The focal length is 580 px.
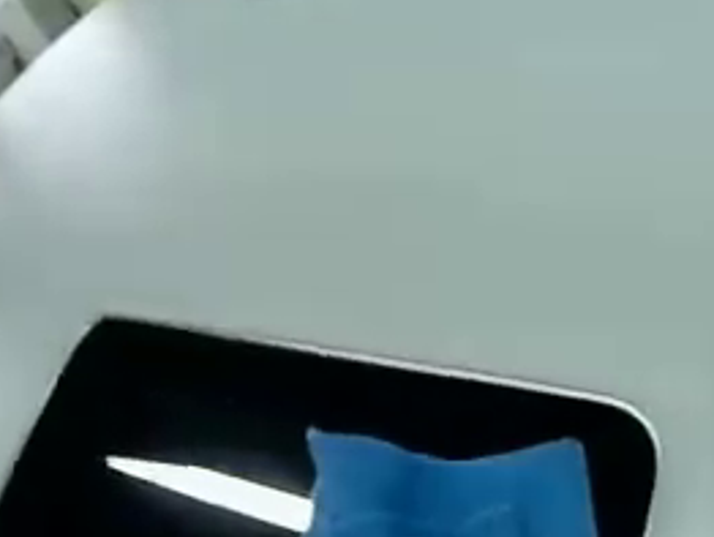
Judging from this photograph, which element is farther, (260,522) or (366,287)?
(366,287)

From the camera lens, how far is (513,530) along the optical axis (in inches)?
4.04

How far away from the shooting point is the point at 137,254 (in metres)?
0.264

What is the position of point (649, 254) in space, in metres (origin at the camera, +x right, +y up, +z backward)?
(0.094, 0.008, -0.170)

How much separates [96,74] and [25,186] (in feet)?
0.567

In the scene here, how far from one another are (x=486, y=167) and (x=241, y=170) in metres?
0.121

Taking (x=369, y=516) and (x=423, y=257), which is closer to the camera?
(x=369, y=516)

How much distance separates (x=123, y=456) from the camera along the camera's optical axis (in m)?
0.181

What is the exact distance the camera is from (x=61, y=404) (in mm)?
211

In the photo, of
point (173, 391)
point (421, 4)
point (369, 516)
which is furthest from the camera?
point (421, 4)

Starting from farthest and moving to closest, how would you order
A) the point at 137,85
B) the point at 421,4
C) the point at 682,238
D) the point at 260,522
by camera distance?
1. the point at 137,85
2. the point at 421,4
3. the point at 682,238
4. the point at 260,522

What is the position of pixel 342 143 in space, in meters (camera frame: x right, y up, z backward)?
(-0.007, 0.058, -0.262)

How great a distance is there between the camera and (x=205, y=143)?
31.2cm

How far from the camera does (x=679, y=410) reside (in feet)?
0.440

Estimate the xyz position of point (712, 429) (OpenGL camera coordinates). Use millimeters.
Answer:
(95, -39, -127)

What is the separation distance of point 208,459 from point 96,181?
239 millimetres

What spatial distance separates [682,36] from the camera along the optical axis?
24.9 cm

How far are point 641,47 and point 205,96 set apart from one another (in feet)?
0.849

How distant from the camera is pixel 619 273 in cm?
16.9

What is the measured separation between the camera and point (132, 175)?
32.2cm

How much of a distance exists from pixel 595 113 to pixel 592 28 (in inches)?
3.32

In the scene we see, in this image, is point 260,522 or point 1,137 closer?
point 260,522

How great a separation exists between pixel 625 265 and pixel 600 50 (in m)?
0.144
